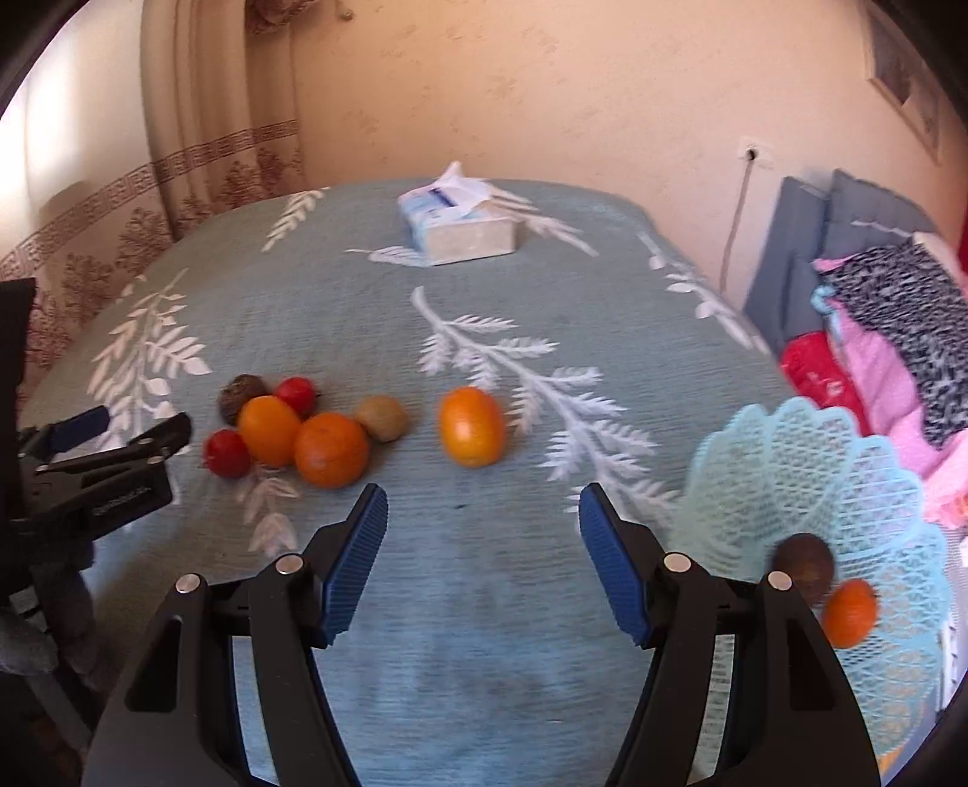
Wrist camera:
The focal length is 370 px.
1. How wide does the orange seen at (469,419) measure? Reply in plain English.
To fit around the orange seen at (469,419), the fingers should spread 1.3 inches.
2. Tell me the distance from the viewpoint to the orange seen at (469,419). Reply in plain English.
The orange seen at (469,419) appears at a camera distance of 7.2 inches.
3. How do the pale blue lattice basket seen at (768,479) and the dark brown fruit seen at (247,386) compare, which is closer to the camera? Reply in plain English.
Weighing the pale blue lattice basket seen at (768,479) against the dark brown fruit seen at (247,386) for camera distance, the nearer is the pale blue lattice basket.
